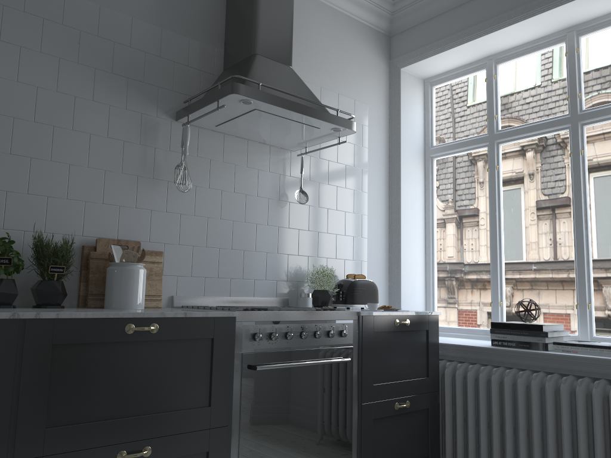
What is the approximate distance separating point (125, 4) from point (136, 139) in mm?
706

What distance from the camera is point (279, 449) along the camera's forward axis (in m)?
2.40

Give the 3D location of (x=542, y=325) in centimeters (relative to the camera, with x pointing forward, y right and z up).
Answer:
(297, 133, -54)

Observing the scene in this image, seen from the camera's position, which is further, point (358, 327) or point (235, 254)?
point (235, 254)

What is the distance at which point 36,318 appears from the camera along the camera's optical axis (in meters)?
1.78

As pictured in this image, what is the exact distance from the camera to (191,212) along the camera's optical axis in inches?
114

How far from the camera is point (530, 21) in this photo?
3.35 meters

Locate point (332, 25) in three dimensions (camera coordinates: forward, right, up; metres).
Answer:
(3.75, 0.19, 1.44)

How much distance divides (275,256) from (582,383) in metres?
1.79

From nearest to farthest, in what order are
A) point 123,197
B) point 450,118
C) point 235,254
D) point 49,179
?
1. point 49,179
2. point 123,197
3. point 235,254
4. point 450,118

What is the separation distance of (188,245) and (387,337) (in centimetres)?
121

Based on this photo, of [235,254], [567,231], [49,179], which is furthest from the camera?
[567,231]

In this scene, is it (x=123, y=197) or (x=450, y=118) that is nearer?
(x=123, y=197)

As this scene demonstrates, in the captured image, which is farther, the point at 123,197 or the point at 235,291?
the point at 235,291

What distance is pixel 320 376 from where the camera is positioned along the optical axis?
260 centimetres

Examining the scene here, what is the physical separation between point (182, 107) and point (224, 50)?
478 millimetres

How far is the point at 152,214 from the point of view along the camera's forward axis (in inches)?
108

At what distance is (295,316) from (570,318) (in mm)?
1851

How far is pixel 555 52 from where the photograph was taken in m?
3.52

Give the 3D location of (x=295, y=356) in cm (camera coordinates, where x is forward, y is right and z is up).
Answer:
(250, -5, -60)

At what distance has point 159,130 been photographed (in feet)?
9.22

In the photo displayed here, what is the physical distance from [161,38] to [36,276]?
1.40 m

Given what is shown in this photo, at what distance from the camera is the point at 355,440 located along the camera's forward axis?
272 cm
